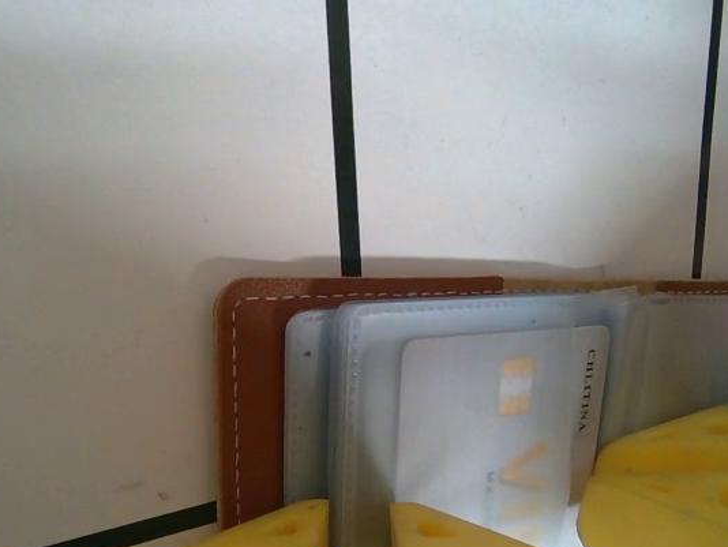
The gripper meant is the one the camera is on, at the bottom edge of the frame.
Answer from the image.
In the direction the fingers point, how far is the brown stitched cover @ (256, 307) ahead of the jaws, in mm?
9 mm.
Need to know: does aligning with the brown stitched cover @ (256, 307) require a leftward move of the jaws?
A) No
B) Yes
B)
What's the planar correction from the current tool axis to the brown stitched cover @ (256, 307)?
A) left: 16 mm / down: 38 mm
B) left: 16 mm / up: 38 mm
B)
